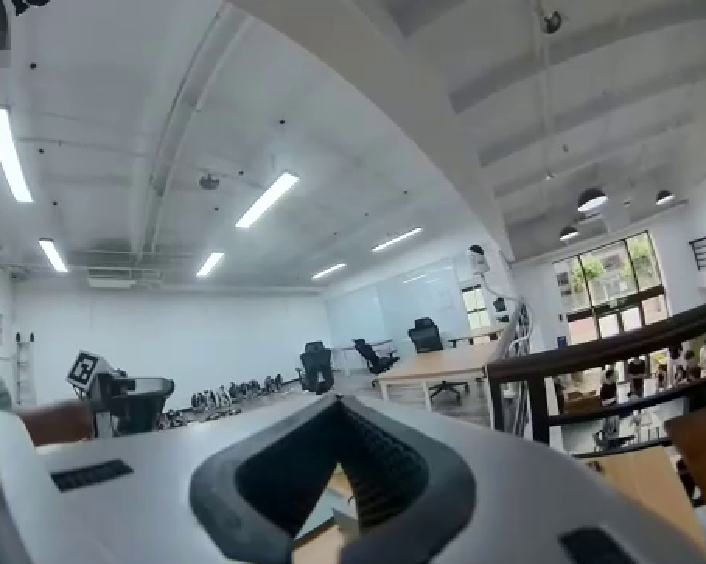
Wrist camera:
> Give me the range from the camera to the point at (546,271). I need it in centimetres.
587 centimetres.
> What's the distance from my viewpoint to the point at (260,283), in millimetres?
6091 millimetres.
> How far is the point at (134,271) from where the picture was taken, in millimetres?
3674 millimetres.
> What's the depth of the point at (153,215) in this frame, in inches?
115 inches.
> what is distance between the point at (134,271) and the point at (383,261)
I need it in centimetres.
574 centimetres.
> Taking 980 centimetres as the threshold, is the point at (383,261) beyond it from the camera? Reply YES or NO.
NO.
